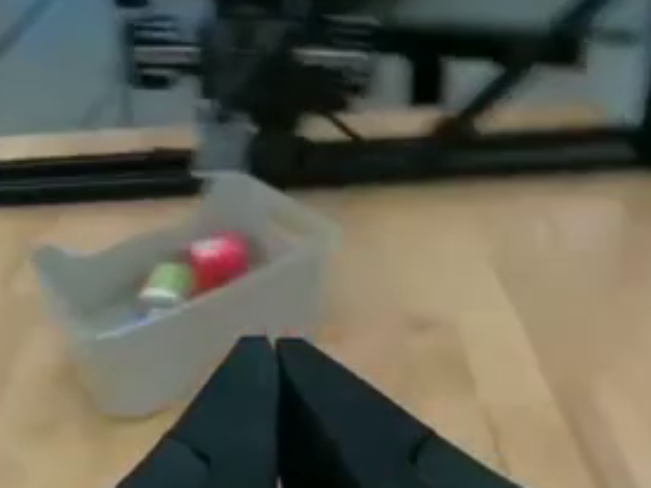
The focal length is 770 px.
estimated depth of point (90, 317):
25.1 in
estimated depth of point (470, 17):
44.9 in
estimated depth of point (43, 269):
22.9 in
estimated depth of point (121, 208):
32.7 in
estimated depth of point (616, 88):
40.8 in
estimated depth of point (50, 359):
23.8 in
